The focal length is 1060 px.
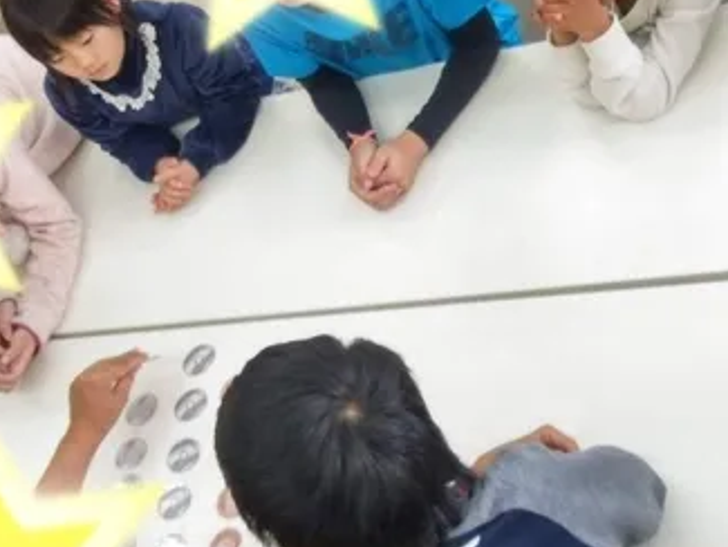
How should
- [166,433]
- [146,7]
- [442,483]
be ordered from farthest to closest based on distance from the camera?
[146,7], [166,433], [442,483]

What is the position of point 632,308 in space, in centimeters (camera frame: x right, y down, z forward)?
(29, 4, 114)

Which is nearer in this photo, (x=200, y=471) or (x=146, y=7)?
(x=200, y=471)

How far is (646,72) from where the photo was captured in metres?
1.24

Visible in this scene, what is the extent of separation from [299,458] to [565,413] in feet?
1.23

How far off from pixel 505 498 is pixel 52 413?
751 millimetres

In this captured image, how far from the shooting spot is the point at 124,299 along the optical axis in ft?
4.98

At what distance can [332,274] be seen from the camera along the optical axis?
1361mm

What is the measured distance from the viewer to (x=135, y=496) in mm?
1265

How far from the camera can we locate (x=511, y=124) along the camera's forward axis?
1.37m

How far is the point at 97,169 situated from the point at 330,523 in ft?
3.34

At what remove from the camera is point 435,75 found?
4.85 ft

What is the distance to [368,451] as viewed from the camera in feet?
2.77

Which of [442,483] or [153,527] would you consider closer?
[442,483]

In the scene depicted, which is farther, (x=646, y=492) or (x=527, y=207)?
(x=527, y=207)

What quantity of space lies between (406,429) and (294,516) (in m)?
0.11

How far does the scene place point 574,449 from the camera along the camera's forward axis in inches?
42.4

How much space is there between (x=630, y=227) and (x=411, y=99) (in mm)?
412

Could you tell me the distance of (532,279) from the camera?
1220mm

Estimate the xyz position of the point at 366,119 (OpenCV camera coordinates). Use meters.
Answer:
(0.00, -0.21, 1.47)

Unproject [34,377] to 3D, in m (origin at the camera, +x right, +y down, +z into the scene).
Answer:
(-0.46, 0.14, 1.51)

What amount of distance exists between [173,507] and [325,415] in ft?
1.57

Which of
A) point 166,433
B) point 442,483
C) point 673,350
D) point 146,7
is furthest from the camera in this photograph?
point 146,7
